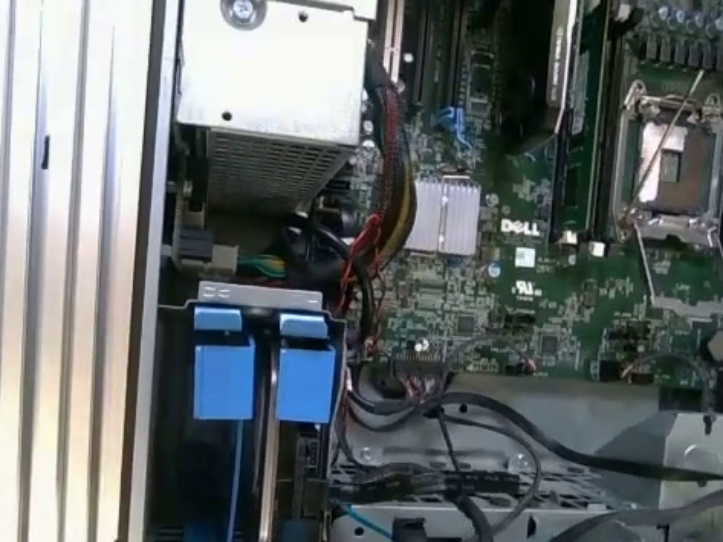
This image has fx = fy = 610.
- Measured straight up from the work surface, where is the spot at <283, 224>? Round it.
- 5 centimeters
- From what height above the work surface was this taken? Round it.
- 38 centimeters
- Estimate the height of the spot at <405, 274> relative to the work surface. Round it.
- 4 centimeters
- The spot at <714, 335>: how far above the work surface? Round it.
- 5 centimeters
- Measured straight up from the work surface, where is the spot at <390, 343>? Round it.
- 4 centimeters
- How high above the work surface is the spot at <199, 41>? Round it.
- 18 centimeters
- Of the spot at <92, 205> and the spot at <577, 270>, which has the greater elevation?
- the spot at <577, 270>
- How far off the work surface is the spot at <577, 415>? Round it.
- 3 centimeters
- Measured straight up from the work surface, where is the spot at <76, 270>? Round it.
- 0 centimeters
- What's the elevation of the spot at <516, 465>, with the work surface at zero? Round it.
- 3 centimeters
